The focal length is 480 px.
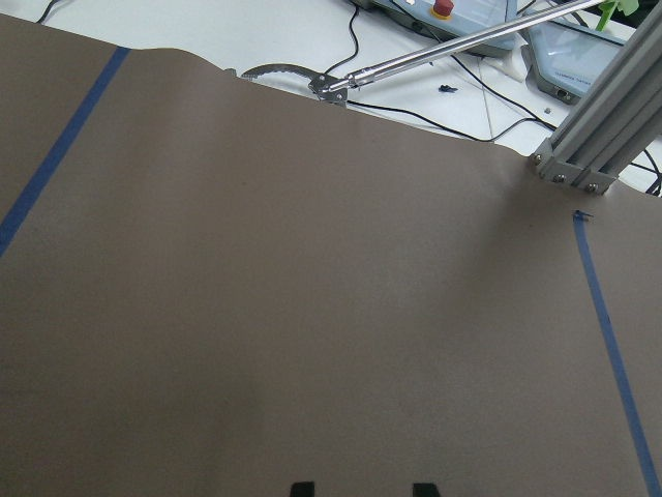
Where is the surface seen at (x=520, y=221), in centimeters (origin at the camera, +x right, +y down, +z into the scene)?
(15.6, -2.5, 39.6)

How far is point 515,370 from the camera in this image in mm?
311

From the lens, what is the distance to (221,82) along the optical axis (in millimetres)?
399

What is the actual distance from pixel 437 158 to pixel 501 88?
38.8 cm

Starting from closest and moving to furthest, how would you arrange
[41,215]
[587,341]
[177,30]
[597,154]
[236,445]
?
1. [236,445]
2. [41,215]
3. [587,341]
4. [597,154]
5. [177,30]

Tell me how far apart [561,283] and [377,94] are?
1.208 ft

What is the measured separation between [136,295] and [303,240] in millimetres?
111

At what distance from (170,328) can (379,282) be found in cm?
13.6

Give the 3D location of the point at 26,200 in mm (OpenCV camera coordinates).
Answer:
(-184, -31, 290)

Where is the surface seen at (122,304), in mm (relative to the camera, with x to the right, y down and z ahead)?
(-116, 30, 268)

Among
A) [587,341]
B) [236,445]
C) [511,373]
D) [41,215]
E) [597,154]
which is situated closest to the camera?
[236,445]

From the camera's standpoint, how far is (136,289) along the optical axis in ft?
0.90

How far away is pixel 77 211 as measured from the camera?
29.4 centimetres

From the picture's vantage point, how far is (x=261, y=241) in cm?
31.7

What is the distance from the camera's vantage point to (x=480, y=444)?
0.902ft

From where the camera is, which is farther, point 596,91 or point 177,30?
point 177,30

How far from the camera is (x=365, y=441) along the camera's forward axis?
25.9 cm

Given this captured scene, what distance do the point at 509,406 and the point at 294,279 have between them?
15.4 centimetres

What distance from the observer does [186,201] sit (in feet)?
1.05

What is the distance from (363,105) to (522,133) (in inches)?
9.20

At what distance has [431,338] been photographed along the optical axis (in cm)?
30.8

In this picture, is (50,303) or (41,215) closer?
(50,303)

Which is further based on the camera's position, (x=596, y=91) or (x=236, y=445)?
(x=596, y=91)
